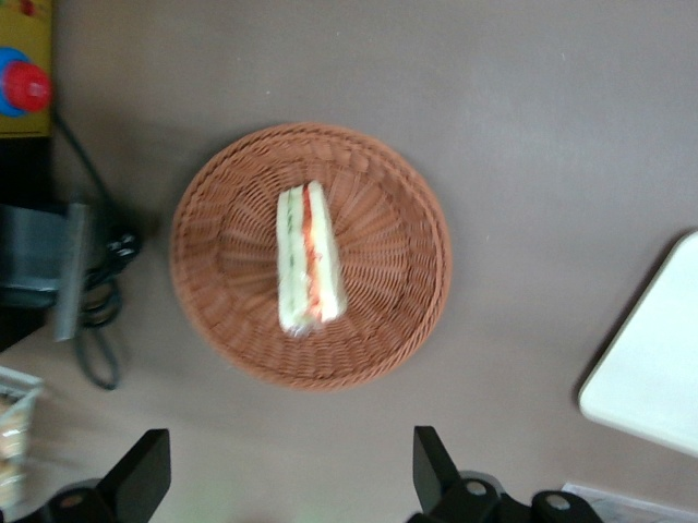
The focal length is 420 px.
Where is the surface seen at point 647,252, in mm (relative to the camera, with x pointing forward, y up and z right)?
(483, 17, 340)

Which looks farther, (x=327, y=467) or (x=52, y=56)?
(x=327, y=467)

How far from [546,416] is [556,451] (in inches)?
2.42

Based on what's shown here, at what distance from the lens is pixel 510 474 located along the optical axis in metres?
0.59

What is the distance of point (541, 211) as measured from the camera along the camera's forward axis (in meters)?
0.47

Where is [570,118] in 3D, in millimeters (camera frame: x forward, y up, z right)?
(439, 155, 229)

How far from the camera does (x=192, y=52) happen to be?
0.43 meters

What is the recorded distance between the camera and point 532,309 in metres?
0.51

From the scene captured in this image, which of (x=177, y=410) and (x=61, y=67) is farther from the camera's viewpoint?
(x=177, y=410)

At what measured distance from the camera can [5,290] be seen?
0.43m

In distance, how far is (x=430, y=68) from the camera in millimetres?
426

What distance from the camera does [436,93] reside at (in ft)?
1.42

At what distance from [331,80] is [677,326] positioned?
1.632 feet

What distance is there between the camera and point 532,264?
1.611 feet

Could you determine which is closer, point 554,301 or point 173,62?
point 173,62

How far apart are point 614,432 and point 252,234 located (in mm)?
538

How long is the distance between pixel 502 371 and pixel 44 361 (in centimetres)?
59.1

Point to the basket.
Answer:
(414,233)
